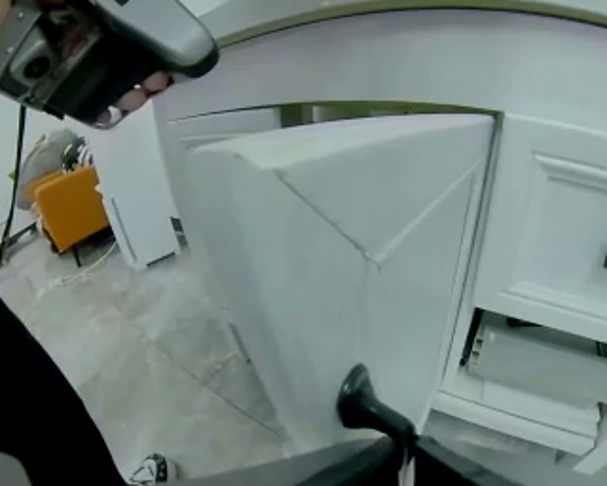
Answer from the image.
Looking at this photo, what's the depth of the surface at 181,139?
about 0.568 m
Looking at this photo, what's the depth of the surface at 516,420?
about 0.327 m
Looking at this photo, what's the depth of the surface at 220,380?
about 0.817 m
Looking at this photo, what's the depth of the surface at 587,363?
about 0.235 m
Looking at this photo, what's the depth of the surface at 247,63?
about 0.392 m
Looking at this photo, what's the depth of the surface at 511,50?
about 0.191 m
